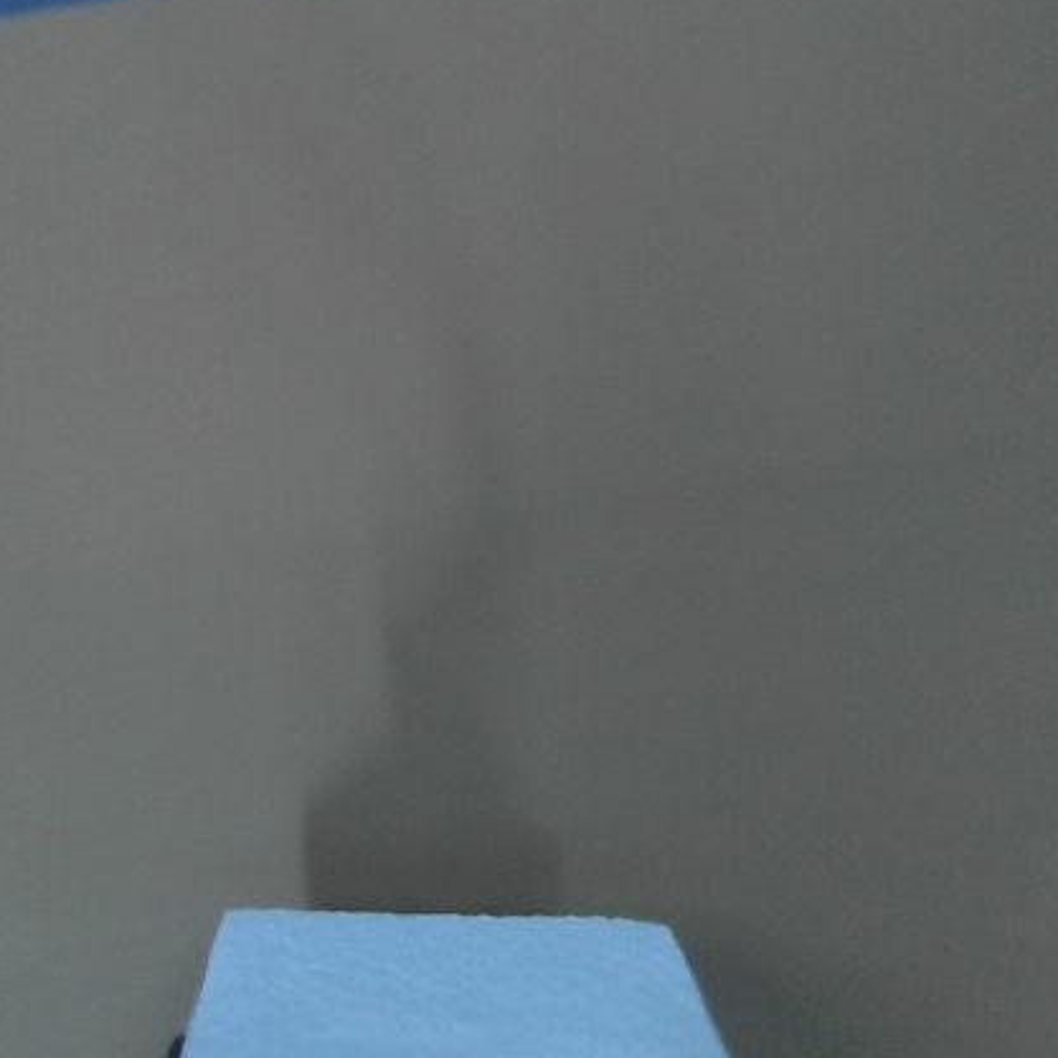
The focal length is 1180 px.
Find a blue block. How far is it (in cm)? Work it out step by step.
Pixel: (308, 983)
Edge pixels: (206, 984), (693, 984)
Size in pixels = 693 - 206 = 487 px
Actual size ~ 5.4 cm
Distance = focal length * actual size / size in pixels = 1180 * 5.4 / 487 = 13.1 cm
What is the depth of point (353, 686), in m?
0.173
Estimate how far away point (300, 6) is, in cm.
16.4
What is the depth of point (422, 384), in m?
0.169
